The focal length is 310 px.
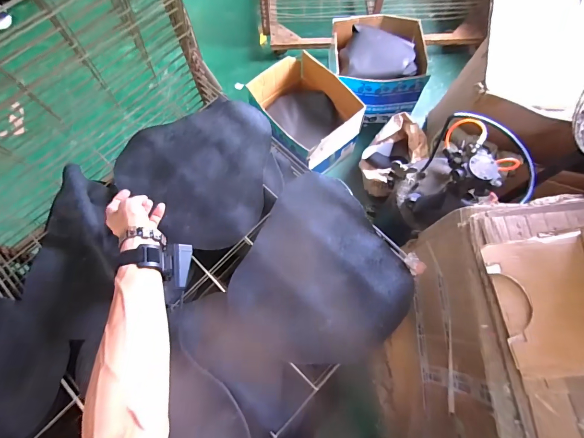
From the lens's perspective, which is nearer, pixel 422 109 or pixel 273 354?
pixel 273 354

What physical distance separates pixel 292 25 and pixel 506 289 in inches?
79.30

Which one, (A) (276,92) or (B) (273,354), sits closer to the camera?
(B) (273,354)

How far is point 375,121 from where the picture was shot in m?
1.713

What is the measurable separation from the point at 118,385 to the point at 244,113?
0.566m

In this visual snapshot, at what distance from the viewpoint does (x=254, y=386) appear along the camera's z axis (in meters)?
0.542

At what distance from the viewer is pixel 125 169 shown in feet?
2.142

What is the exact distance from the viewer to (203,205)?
2.055 ft

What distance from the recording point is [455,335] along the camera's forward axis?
2.460 feet

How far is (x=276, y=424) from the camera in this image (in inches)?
20.63

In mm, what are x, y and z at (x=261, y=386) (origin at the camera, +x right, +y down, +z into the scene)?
(-53, 295, 544)

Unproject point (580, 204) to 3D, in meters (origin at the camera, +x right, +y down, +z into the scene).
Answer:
(0.667, -0.033, 0.718)

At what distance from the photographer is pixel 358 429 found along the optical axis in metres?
1.282

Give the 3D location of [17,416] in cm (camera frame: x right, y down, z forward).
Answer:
(-47.2, 33.9, 52.8)

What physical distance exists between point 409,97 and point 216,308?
149.2cm

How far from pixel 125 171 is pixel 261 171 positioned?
0.289m

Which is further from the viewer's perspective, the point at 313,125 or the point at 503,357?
the point at 313,125

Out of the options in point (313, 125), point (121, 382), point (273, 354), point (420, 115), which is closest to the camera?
point (121, 382)

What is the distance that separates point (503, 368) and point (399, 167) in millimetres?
708

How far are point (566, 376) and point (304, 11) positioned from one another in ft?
7.093

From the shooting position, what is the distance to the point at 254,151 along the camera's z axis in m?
0.666

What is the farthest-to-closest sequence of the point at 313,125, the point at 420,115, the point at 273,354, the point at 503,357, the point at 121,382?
the point at 420,115 > the point at 313,125 > the point at 503,357 > the point at 273,354 > the point at 121,382

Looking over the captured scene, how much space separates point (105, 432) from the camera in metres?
0.287
